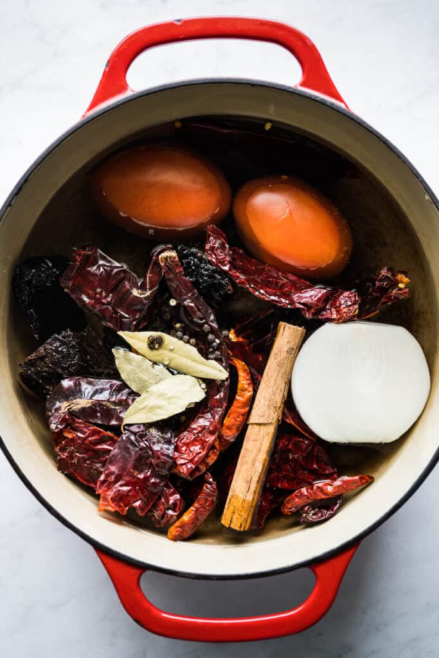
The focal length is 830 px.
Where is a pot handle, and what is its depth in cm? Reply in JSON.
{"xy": [212, 30], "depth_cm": 43.6}
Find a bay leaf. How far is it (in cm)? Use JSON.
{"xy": [174, 355], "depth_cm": 49.3}
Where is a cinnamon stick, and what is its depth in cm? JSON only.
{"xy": [263, 429], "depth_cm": 49.1}
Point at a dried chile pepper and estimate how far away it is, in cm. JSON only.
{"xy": [215, 389], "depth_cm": 49.6}
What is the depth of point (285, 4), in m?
0.524
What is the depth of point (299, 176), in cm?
51.7
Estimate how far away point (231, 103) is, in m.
0.469
